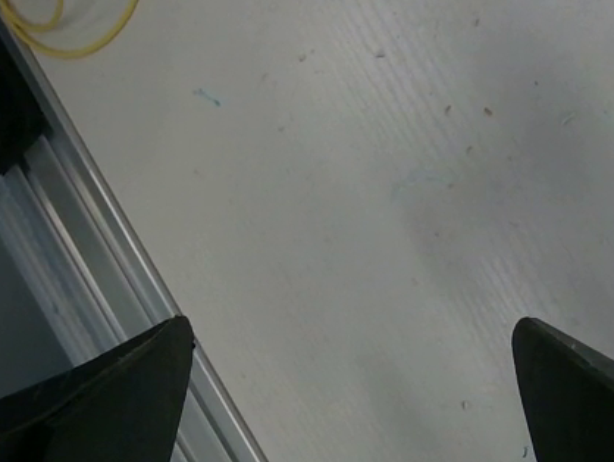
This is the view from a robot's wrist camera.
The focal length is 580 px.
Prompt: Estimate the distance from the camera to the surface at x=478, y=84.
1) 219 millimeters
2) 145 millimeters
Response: 1)

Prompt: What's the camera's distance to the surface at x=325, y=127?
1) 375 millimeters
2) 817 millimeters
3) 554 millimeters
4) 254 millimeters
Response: 4)

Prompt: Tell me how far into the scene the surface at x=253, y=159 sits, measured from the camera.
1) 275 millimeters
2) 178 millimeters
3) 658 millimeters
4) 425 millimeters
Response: 1)

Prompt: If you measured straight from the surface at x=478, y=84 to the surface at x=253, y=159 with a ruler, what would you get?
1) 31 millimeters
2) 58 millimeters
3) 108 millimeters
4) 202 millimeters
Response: 3)

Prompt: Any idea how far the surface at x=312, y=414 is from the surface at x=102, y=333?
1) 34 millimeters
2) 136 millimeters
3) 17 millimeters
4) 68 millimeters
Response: 2)

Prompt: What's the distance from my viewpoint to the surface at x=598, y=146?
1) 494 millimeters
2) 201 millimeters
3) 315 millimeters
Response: 2)

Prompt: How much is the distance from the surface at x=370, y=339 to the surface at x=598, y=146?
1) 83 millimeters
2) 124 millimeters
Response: 2)

